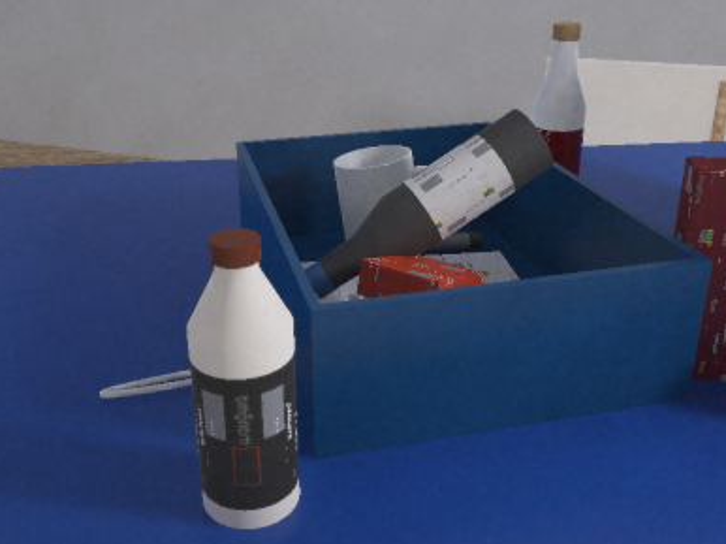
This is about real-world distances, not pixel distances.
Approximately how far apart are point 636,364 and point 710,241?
0.109m

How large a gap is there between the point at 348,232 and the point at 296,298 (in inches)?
9.63

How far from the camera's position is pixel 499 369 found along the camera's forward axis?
23.38 inches

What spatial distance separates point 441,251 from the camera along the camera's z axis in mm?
900

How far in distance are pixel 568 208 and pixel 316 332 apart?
13.64 inches

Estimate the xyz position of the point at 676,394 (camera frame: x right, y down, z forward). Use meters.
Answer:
(0.244, 0.095, 0.650)

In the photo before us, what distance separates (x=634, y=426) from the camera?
0.624 metres

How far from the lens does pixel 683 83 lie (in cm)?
187.7

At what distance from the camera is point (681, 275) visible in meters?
0.602

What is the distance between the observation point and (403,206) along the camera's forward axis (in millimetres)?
676

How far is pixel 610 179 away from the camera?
1.122m

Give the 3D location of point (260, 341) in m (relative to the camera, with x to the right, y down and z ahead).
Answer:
(-0.060, 0.040, 0.469)

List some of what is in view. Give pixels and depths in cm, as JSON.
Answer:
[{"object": "bottle", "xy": [441, 198], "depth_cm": 67.4}]

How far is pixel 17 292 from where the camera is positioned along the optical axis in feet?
2.668
